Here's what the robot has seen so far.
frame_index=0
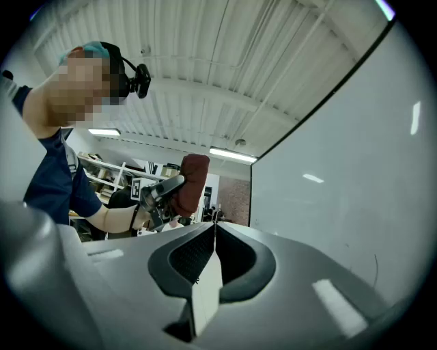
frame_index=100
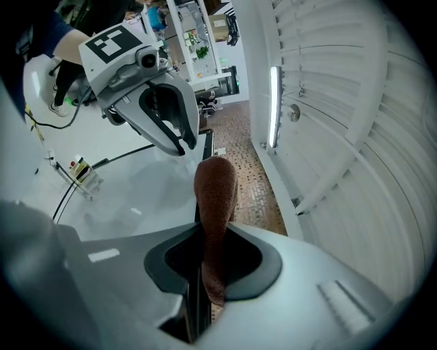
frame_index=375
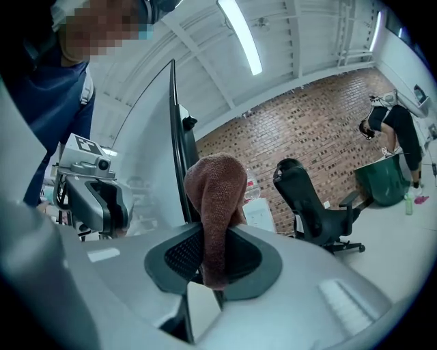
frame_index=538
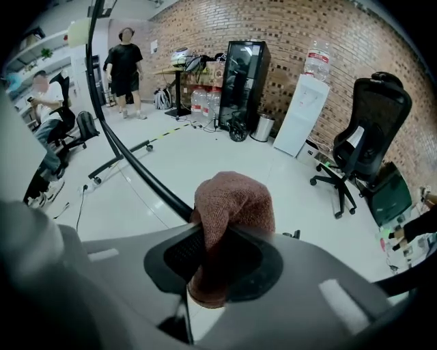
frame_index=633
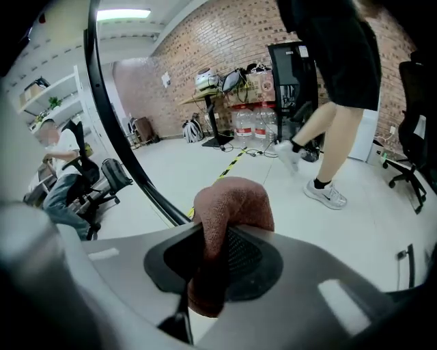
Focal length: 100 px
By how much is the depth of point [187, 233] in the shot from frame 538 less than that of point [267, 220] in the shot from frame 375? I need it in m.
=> 0.9 meters
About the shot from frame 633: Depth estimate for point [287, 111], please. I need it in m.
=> 0.7 meters
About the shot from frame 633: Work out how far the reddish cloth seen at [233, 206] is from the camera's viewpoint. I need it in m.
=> 0.1 meters
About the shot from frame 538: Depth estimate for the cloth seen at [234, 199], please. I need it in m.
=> 0.1 meters
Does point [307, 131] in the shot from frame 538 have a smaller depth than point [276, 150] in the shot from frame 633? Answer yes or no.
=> no
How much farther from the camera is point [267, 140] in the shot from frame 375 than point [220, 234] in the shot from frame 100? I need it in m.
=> 1.5 meters
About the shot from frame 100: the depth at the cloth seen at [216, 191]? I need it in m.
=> 0.1 meters
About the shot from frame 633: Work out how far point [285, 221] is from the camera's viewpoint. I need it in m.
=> 0.4 meters
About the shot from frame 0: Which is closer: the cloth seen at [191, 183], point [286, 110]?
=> the cloth seen at [191, 183]
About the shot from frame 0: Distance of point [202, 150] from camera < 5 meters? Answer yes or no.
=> yes
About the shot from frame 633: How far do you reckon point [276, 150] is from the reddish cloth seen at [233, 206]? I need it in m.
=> 0.6 meters
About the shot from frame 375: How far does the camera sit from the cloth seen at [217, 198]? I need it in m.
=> 0.1 meters
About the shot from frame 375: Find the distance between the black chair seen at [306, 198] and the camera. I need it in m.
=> 0.6 meters
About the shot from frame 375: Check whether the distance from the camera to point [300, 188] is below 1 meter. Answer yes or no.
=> yes
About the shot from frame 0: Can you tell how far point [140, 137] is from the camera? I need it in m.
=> 2.5 meters
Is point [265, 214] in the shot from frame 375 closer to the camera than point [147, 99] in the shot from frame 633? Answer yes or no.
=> yes
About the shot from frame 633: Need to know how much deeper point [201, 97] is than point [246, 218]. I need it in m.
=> 1.0 meters
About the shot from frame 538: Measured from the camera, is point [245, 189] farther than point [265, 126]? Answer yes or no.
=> no
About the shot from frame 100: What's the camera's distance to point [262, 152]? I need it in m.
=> 2.3 meters
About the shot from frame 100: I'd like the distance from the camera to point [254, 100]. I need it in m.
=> 1.9 meters
